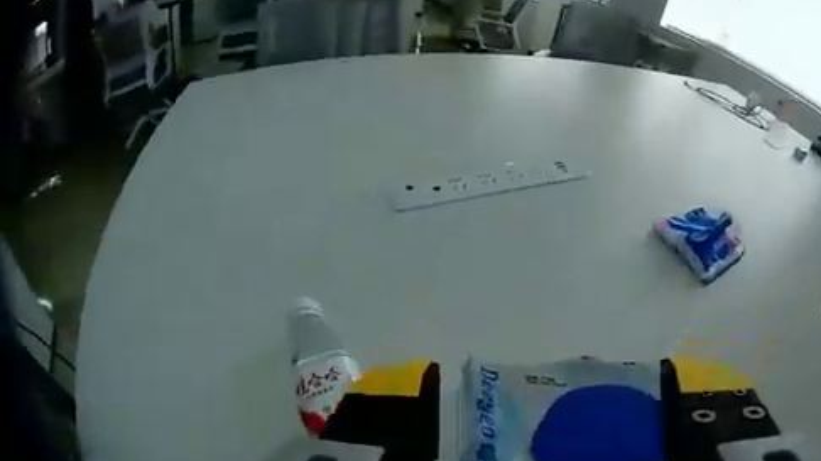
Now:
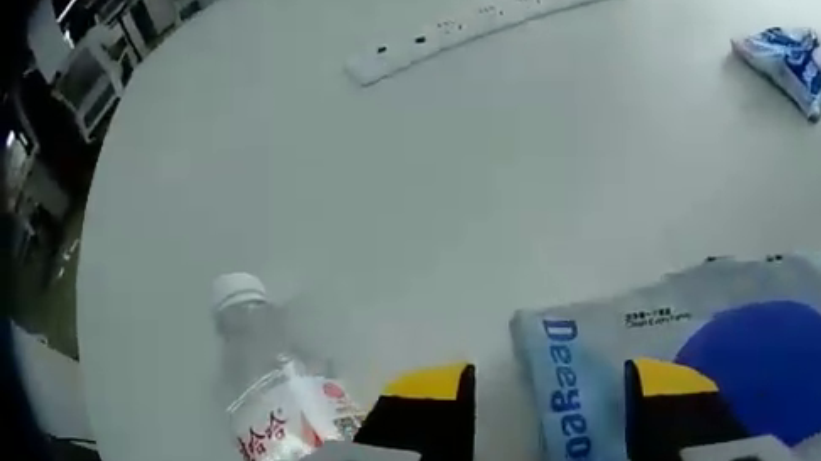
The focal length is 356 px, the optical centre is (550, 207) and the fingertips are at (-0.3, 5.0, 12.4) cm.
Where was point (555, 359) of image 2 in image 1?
[483, 386]
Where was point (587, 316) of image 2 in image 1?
[505, 371]
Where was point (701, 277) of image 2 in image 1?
[576, 366]
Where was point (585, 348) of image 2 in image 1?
[500, 387]
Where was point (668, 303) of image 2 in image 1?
[553, 375]
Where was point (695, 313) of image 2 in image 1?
[569, 383]
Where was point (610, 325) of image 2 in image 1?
[517, 379]
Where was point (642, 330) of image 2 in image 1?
[535, 386]
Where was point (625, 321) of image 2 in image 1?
[526, 379]
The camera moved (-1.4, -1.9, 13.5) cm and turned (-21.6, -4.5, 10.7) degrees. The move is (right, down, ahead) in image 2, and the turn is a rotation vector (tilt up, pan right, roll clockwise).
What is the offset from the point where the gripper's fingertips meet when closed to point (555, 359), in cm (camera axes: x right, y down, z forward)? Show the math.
Match in image 1: (483, 386)
Lens distortion: too large to triangulate
Depth ≈ 12.7 cm
Right of the camera ≈ 0.2 cm
Down from the camera ≈ 5.8 cm
Offset = (right, down, depth) − fingertips = (0.2, 5.8, 12.7) − (-0.3, 5.0, 12.4) = (0.5, 0.8, 0.3) cm
Would closing now pinch that exact spot? yes
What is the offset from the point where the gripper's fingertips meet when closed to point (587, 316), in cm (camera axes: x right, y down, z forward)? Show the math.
Match in image 1: (505, 371)
Lens distortion: too large to triangulate
Depth ≈ 14.4 cm
Right of the camera ≈ 1.5 cm
Down from the camera ≈ 4.6 cm
Offset = (right, down, depth) − fingertips = (1.5, 4.6, 14.4) − (-0.3, 5.0, 12.4) = (1.8, -0.4, 2.0) cm
Would closing now pinch that exact spot? no
